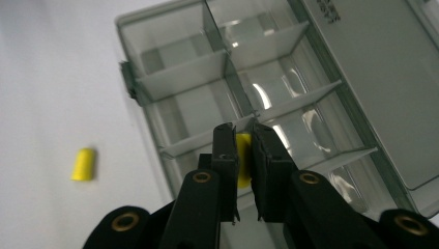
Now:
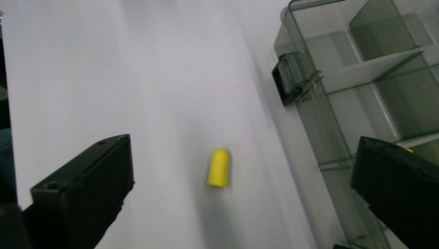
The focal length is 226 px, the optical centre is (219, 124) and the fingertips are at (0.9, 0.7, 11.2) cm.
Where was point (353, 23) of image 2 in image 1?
[205, 27]
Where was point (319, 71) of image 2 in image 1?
[138, 77]
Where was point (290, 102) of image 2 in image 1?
[139, 103]
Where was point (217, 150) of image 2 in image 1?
[79, 151]
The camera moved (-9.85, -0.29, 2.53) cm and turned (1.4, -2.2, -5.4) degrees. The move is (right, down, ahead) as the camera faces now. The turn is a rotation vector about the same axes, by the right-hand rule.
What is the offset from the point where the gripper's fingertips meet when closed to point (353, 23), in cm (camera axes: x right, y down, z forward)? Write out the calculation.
In image 1: (205, 27)
Lens distortion: small
With the camera's turn undone = (205, 27) rotated by (-1.4, 2.2, 5.4) degrees = (223, 33)
Shift in x = 223 - 353 = -130 px
Pixels from centre = 223 - 219 = 4 px
Depth = (focal length * move right - pixels from centre * move ahead) / shift = (226 * (-9.85) - 4 * 2.53) / (-130) = (-2226.1 - 10.12) / (-130) = -2236.22 / (-130) = 17.2 cm
Right of the camera ~ 10.4 cm
Down from the camera ~ -7.8 cm
From the fingertips = (right, down, depth) - fingertips = (10.4, -7.8, 17.2) - (0.9, 0.7, 11.2) = (9.5, -8.5, 6.0) cm
Is that point where the fingertips would close? no
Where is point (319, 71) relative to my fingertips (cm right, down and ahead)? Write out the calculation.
In image 1: (138, 77)
Lens distortion: small
With the camera's turn undone = (138, 77) rotated by (-1.4, 2.2, 5.4) degrees = (152, 76)
Shift in x = 152 - 319 = -167 px
Pixels from centre = 152 - 219 = -67 px
Depth = (focal length * move right - pixels from centre * move ahead) / shift = (226 * (-9.85) - (-67) * 2.53) / (-167) = (-2226.1 - (-169.51)) / (-167) = -2056.59 / (-167) = 12.3 cm
Right of the camera = (x - centre x) * depth / focal length = (319 - 219) * 12.3 / 226 = 5.4 cm
Down from the camera = (y - centre y) * depth / focal length = (71 - 124) * 12.3 / 226 = -2.9 cm
From the fingertips = (right, down, depth) - fingertips = (5.4, -2.9, 12.3) - (0.9, 0.7, 11.2) = (4.5, -3.6, 1.1) cm
Is that point where the fingertips would close? no
